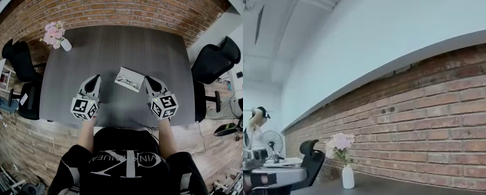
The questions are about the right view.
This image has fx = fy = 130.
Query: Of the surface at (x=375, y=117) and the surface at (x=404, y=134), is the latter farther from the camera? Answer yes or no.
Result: no
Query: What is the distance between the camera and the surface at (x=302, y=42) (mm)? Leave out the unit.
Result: 2692
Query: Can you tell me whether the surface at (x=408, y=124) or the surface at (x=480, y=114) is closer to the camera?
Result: surface at (x=480, y=114)
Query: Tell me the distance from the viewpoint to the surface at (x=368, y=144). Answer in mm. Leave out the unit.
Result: 890
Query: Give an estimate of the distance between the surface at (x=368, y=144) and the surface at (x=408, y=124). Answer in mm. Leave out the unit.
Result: 367
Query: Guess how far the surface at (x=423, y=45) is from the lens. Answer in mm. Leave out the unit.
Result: 571
